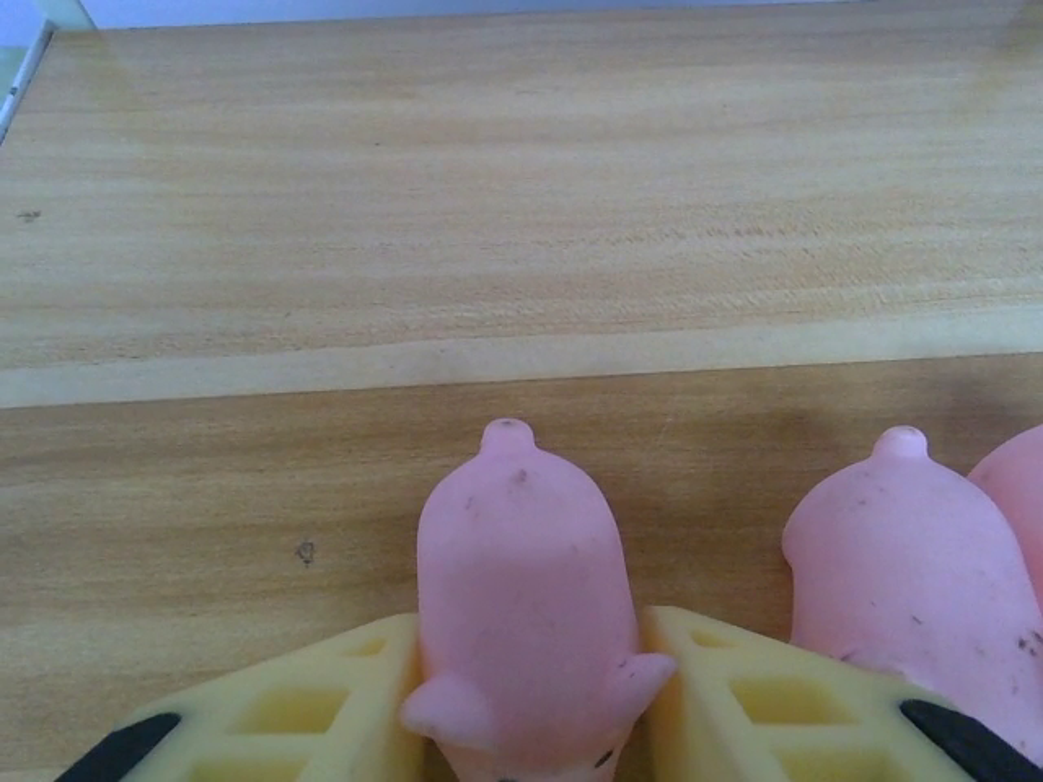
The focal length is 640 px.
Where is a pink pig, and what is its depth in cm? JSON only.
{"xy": [522, 571], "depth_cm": 7.6}
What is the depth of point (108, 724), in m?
0.094
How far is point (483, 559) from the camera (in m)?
0.077
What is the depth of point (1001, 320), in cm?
12.8
